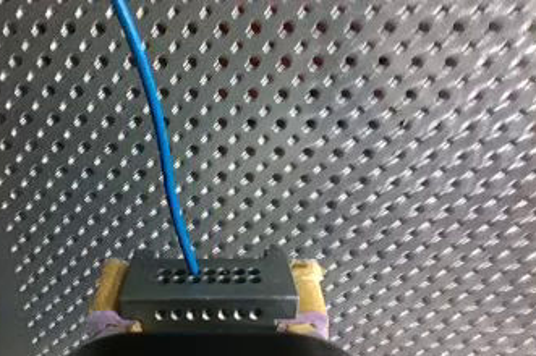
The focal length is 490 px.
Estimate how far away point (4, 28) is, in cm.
31.8
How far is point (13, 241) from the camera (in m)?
0.405
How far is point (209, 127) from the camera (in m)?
0.336
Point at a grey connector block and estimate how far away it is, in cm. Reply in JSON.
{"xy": [232, 298], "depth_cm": 10.7}
